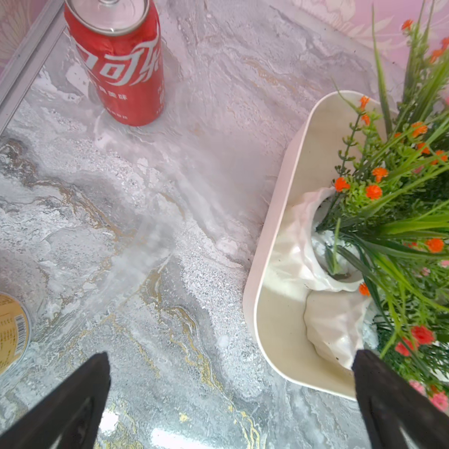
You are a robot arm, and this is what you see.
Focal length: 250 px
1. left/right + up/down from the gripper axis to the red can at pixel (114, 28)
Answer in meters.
To line the gripper up with the red can at pixel (114, 28) in its own frame, it should move 0.078 m left and 0.119 m up.
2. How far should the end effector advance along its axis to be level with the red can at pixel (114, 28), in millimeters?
139 mm more.
